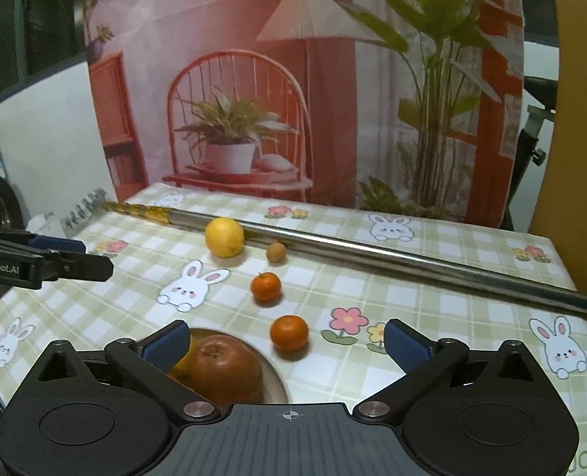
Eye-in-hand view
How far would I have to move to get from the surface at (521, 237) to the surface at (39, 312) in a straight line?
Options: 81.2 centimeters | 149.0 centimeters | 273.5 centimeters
81.2 centimeters
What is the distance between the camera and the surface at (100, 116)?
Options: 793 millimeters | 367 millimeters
793 millimeters
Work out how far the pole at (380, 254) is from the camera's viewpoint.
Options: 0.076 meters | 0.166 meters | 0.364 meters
0.364 meters
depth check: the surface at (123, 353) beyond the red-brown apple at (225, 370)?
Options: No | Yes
No
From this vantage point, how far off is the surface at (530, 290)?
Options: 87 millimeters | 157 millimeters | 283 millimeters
283 millimeters
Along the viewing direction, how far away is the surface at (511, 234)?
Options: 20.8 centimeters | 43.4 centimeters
43.4 centimeters
